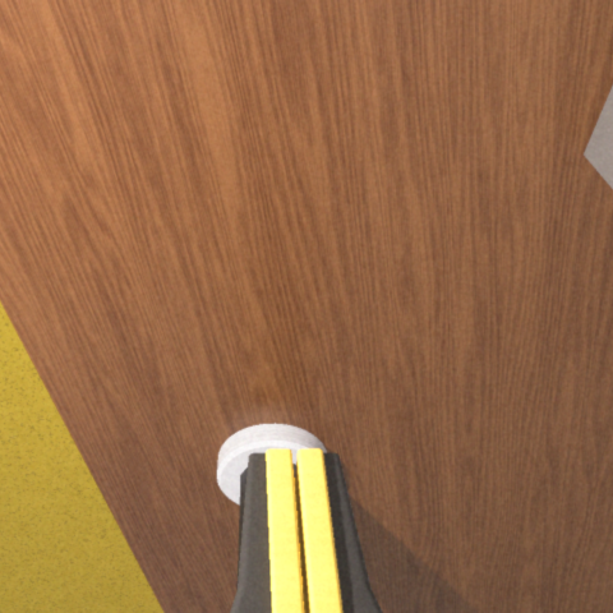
TCP lateral offset to the point at <387, 77>	right by 6.9 centimeters
end effector to the point at <387, 77> axial	28.0 centimeters
